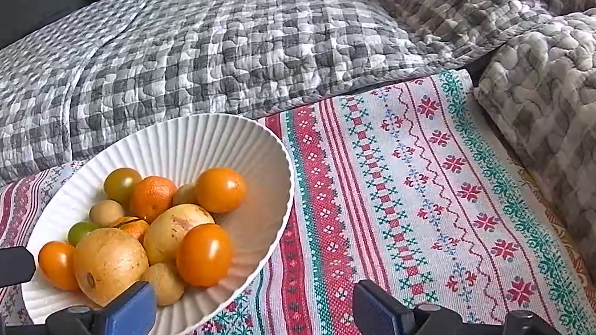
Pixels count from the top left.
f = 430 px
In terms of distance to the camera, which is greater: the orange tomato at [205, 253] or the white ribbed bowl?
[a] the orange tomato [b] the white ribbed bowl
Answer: b
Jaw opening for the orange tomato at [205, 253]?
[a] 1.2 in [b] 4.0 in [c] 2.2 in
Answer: a
